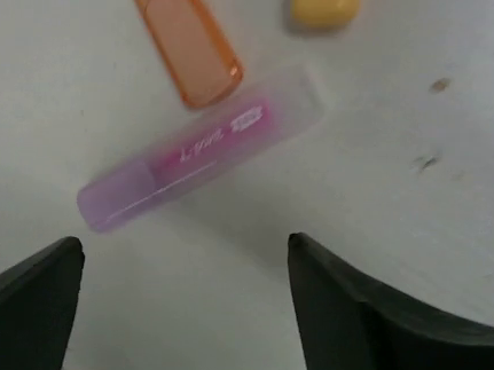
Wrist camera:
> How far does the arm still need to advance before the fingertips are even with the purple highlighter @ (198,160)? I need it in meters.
About 0.045 meters.
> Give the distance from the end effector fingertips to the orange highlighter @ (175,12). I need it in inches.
About 3.7 inches.
